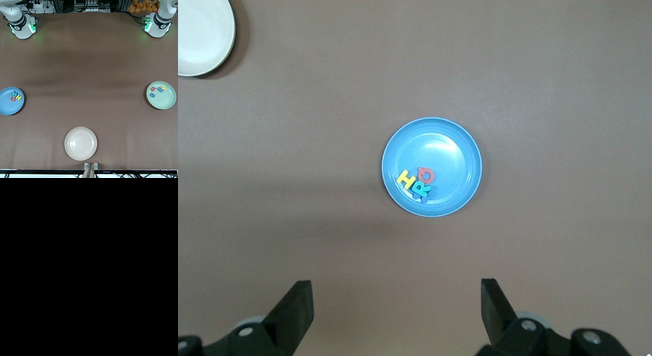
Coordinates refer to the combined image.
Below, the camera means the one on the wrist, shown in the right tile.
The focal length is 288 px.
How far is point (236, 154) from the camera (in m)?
0.60
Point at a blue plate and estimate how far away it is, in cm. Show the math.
Position in the image: (440, 149)
Opposite edges: (381, 167), (482, 167)
Size in the image = 482 - 381 = 101 px
Actual size ~ 20.0 cm
Distance from the camera = focal length * actual size / size in the image = 288 * 20.0 / 101 = 57.0 cm
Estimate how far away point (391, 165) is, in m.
0.58
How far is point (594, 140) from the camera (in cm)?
56.9
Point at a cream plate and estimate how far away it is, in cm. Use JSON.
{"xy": [201, 33], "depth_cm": 57.1}
